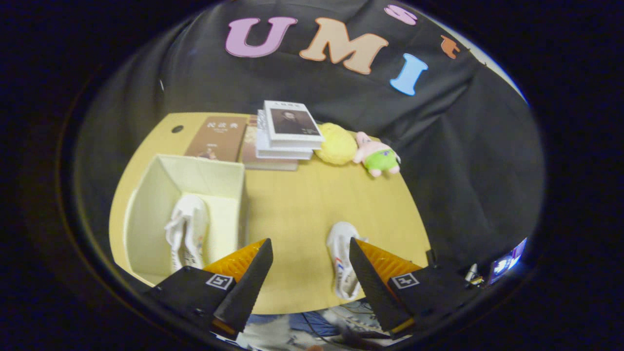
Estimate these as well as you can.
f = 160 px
| camera depth of point (326, 224) | 43 cm |
| point (451, 185) vs point (286, 201) closest | Point (286, 201) |
| line length point (451, 185) to point (326, 224) | 87 cm |
| point (374, 154) depth estimate | 59 cm |
| depth order point (373, 243) vs point (396, 182) - farther | Point (396, 182) |
